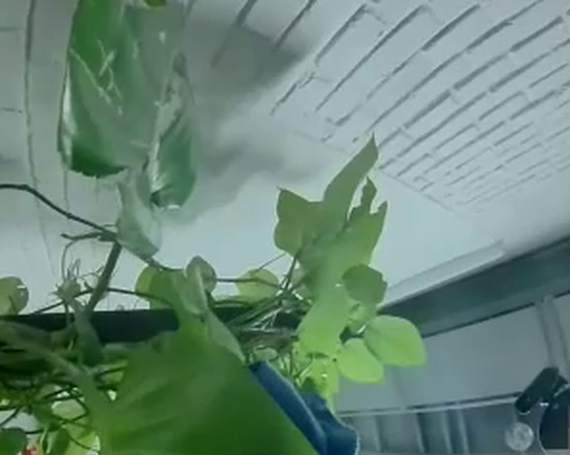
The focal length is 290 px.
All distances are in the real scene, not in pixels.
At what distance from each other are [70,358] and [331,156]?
0.630m

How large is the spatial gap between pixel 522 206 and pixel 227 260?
125.9 centimetres

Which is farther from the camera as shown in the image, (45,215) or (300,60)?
(45,215)

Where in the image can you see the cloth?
(309,417)

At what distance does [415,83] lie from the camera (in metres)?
0.534

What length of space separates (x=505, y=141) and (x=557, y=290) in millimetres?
1514

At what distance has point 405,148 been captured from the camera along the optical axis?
0.702 meters

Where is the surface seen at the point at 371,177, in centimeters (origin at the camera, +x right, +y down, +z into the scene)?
(22.9, -14.0, 78.8)

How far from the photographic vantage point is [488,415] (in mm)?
1708

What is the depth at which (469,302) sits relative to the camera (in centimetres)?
212.2

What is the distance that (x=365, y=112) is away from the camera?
58.8cm

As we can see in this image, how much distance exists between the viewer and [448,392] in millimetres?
1788

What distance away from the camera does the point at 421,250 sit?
1379mm

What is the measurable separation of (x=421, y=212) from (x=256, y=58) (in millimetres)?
795

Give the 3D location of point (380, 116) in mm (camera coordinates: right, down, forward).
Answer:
(193, -238, 602)

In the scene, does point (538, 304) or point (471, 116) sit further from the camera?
point (538, 304)

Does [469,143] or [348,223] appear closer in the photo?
[348,223]

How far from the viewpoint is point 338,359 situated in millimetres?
691
